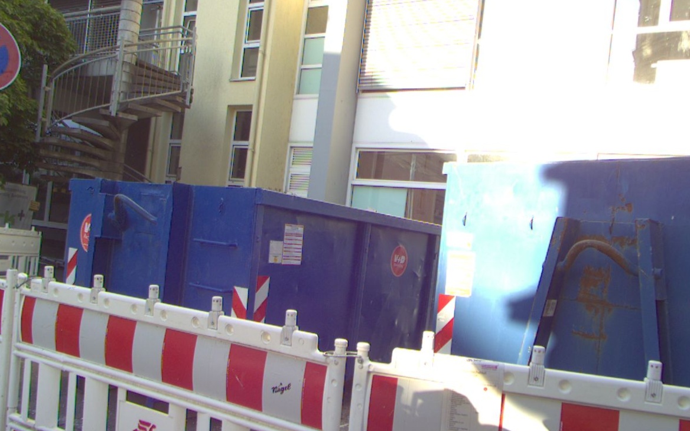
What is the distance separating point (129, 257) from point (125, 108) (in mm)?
5906

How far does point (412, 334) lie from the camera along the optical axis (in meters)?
5.83

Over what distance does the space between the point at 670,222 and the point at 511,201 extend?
3.14 ft

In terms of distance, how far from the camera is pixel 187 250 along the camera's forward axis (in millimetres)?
4408

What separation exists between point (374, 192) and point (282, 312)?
7.56 metres

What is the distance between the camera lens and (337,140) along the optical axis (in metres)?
11.5

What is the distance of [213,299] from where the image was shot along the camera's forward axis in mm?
4188

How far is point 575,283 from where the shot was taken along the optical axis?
342cm

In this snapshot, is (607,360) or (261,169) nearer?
(607,360)

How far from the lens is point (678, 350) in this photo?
2.98m

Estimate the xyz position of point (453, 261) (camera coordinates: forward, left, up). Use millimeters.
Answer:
(6437, -1214, -502)

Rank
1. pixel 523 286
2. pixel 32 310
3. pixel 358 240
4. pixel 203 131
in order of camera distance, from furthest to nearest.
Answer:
pixel 203 131 > pixel 32 310 > pixel 358 240 > pixel 523 286

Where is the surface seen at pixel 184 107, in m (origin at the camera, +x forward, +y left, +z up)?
(10.89, 2.93, 1.89)

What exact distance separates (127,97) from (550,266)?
930cm

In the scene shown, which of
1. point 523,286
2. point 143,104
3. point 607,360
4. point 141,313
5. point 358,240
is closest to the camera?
point 607,360

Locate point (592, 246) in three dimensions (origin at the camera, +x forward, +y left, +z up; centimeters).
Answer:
(338, -145, -18)

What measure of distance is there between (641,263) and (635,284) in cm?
12

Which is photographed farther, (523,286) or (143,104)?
(143,104)

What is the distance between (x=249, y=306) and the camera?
398 centimetres

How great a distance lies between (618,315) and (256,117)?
973cm

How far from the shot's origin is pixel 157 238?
4.31m

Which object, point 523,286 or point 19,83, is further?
point 19,83

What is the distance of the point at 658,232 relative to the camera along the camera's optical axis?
10.2ft
